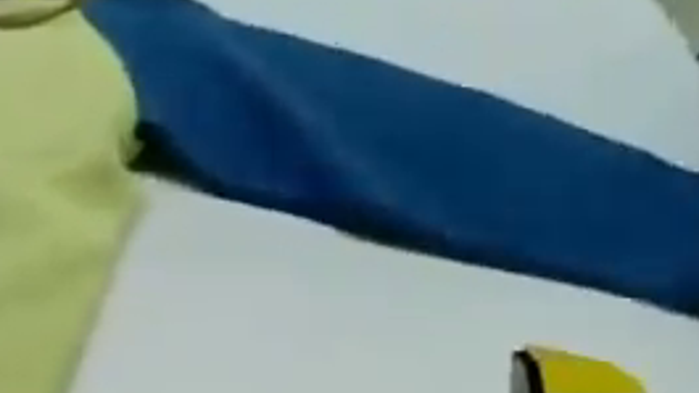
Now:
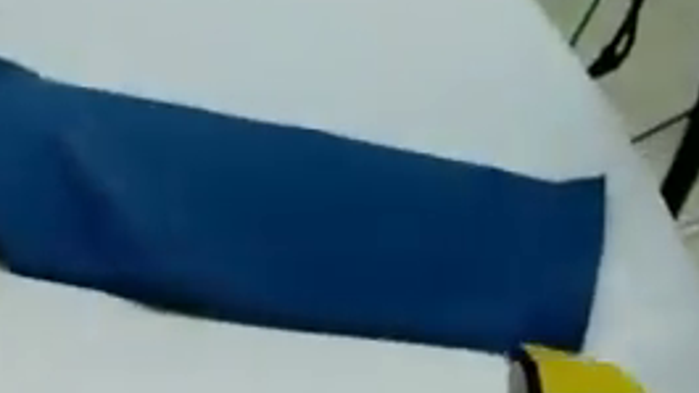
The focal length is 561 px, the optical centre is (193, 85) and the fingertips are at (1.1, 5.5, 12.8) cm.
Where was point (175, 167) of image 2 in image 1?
[362, 110]
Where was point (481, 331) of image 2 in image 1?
[643, 287]
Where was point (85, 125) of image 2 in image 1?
[266, 60]
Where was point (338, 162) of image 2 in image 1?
[508, 125]
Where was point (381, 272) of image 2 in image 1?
[559, 226]
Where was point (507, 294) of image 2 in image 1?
[658, 260]
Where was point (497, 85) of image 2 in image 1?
[639, 81]
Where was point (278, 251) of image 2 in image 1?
[469, 197]
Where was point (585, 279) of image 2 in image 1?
out of view
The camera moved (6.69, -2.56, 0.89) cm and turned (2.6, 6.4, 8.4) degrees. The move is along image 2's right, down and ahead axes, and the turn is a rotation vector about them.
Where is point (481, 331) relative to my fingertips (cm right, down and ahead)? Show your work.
In image 1: (643, 287)
Lens distortion: too large to triangulate
Depth by eye ≈ 16.3 cm
Right of the camera ≈ 10.0 cm
Down from the camera ≈ 8.5 cm
Offset = (right, down, depth) - fingertips = (10.0, 8.5, 16.3) - (1.1, 5.5, 12.8) = (8.9, 3.0, 3.5) cm
Between the fingers? no
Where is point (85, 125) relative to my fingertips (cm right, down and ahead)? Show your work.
In image 1: (266, 60)
Lens distortion: small
Without the rotation = (266, 60) rotated by (-2.6, -6.4, -8.4) degrees = (201, 80)
Parallax in x = 201 - 85 = 116 px
Pixels from centre = 201 - 193 = 8 px
Depth = (focal length * move right - pixels from centre * move ahead) / parallax = (561 * 6.69 - 8 * 0.89) / 116 = (3753.09 - 7.12) / 116 = 3745.97 / 116 = 32.3 cm
Right of the camera = (x - centre x) * depth / focal length = (85 - 193) * 32.3 / 561 = -6.2 cm
Down from the camera = (y - centre y) * depth / focal length = (125 - 85) * 32.3 / 561 = 2.3 cm
Offset = (right, down, depth) - fingertips = (-6.2, 2.3, 32.3) - (1.1, 5.5, 12.8) = (-7.3, -3.2, 19.5) cm
Between the fingers? no
